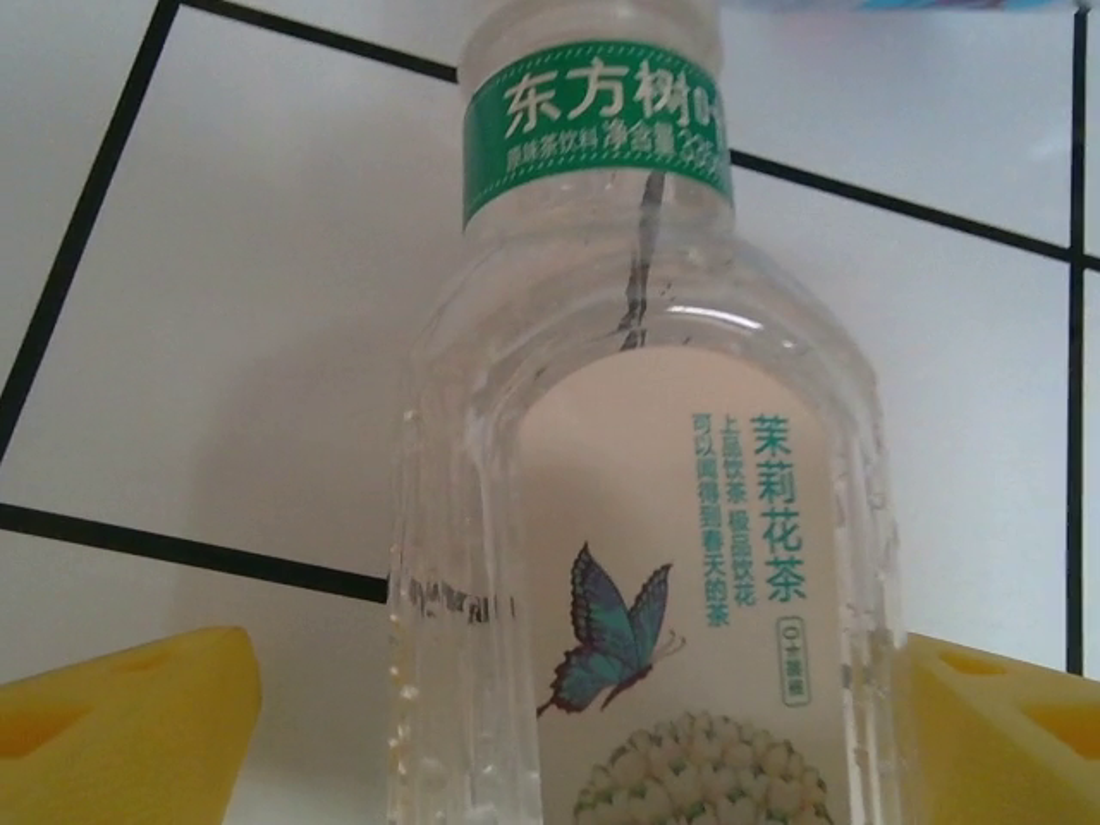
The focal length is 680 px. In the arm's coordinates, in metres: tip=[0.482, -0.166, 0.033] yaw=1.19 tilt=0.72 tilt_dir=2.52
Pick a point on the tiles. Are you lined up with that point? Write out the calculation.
Tiles: pixel (224, 344)
Where the gripper would land if lowered vertically: (556, 663)
Gap right in the picture ~ -0.054 m
Gap up in the picture ~ 0.052 m
Picture right, in the arm's axes = (cos(yaw), sin(yaw)) = (cos(1.19), sin(1.19)) = (0.372, 0.928)
Picture up, in the arm's axes = (-sin(yaw), cos(yaw)) = (-0.928, 0.372)
Move = gap right * picture right + gap up * picture up = -0.054 * (0.372, 0.928) + 0.052 * (-0.928, 0.372) = (-0.068, -0.031) m
New position = tip + move = (0.482, -0.166) + (-0.068, -0.031) = (0.414, -0.197) m
Distance to move = sqrt((-0.068)**2 + (-0.031)**2) = 0.075 m
Lined up (within 0.02 m)? 0.075 >= 0.02, so no
